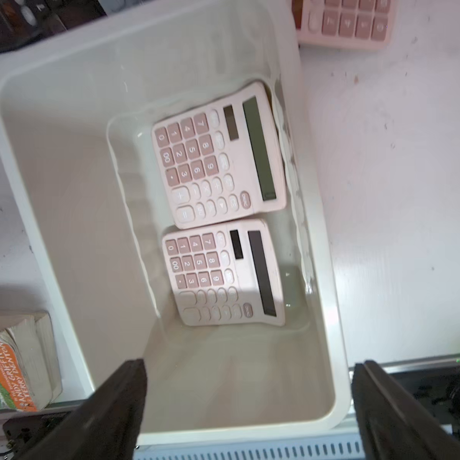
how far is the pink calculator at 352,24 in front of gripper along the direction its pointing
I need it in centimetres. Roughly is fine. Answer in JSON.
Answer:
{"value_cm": 24}
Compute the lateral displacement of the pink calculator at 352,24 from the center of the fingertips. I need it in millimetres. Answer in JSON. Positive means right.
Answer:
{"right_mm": 93}
